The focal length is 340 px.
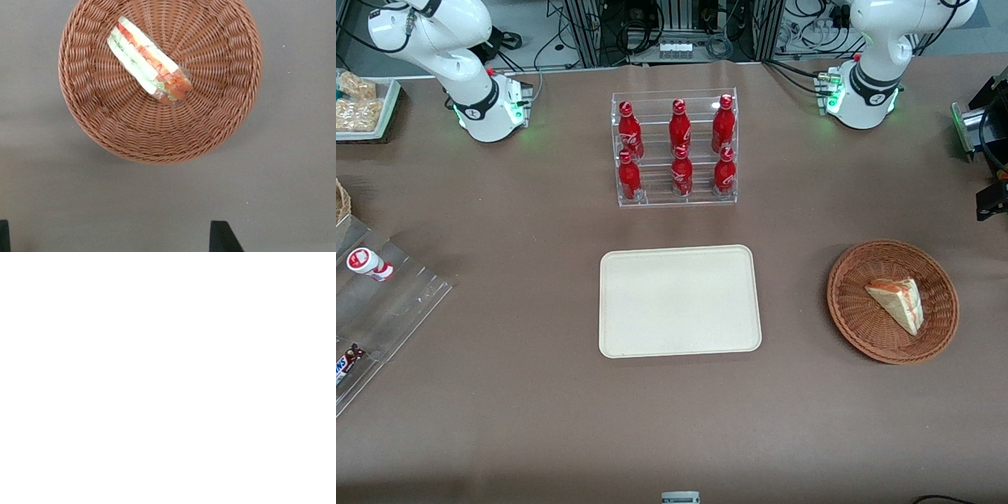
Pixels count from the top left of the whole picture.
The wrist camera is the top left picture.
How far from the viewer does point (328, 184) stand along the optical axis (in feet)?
2.035

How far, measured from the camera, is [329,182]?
0.619 m

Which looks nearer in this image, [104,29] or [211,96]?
[104,29]

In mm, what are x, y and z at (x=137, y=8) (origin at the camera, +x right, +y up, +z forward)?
(-46, 178, 507)

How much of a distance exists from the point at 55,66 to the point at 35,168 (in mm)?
185

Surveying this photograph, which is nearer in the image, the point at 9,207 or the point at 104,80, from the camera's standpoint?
the point at 104,80

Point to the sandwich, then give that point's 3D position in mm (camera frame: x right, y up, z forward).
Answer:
[148, 61], at (-26, 83, 436)

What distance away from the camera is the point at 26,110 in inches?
21.89

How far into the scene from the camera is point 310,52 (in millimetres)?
551

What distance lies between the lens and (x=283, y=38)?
0.543m

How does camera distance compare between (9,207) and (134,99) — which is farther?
(9,207)

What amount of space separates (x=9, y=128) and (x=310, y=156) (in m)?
0.516

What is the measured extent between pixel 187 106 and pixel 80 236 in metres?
0.318

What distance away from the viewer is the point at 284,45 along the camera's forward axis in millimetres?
546

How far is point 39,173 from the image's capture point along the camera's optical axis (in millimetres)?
591

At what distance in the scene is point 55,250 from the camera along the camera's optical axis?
2.092 ft

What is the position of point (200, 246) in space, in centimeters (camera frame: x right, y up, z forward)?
(5.8, -22.4, 64.7)

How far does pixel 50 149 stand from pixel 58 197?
0.092 meters
